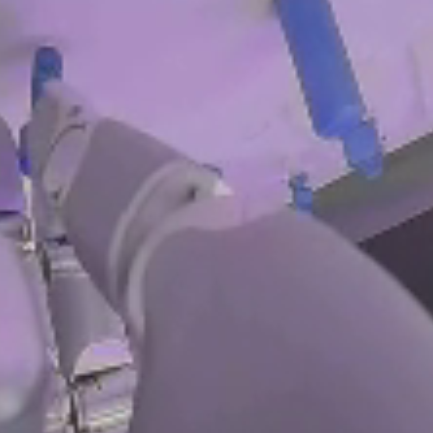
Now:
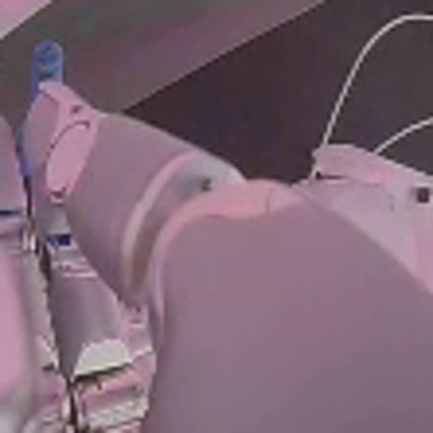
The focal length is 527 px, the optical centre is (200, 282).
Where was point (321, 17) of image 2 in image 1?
out of view
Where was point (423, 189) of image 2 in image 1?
out of view
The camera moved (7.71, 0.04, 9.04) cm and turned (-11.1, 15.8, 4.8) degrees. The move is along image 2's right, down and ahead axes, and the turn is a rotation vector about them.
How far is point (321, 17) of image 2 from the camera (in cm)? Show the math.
Match in image 1: out of view, so can't triangulate
Depth ≈ 68.1 cm
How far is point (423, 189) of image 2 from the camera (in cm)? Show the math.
Match in image 1: out of view, so can't triangulate
Depth ≈ 32.7 cm
